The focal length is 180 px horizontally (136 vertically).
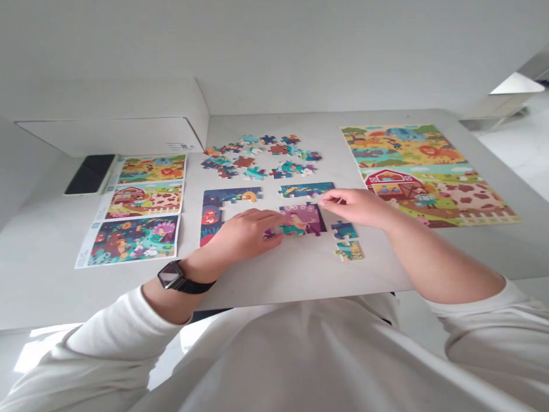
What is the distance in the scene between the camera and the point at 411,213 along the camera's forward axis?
40.6 centimetres

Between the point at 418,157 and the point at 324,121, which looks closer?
the point at 418,157

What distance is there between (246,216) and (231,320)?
0.298 m

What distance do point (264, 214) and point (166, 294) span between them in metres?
0.203

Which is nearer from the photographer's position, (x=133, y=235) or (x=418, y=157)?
(x=133, y=235)

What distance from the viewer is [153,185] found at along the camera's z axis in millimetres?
462

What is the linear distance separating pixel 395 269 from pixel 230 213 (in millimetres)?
357

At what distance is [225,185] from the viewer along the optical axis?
0.459m

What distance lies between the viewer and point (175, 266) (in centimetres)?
26.8

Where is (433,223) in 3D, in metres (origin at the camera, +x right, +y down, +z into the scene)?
(0.355, 0.053, 0.400)

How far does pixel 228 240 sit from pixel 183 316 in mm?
152

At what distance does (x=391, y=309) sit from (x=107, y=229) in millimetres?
711

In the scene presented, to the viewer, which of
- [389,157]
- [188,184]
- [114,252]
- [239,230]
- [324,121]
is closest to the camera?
[239,230]

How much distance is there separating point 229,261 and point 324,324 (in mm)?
219

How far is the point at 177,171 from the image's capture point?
486 mm

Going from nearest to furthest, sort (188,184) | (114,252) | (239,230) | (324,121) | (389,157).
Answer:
(239,230)
(114,252)
(188,184)
(389,157)
(324,121)

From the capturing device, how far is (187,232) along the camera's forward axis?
38.9cm

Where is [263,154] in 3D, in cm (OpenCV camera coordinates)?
(-3.2, -19.0, 52.1)

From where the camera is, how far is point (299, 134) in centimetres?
57.2

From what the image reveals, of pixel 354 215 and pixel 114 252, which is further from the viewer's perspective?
pixel 114 252

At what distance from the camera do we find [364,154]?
52.2cm

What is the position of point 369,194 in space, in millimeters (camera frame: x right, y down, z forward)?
(160, -25, 307)

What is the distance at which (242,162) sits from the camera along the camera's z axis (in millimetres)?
503
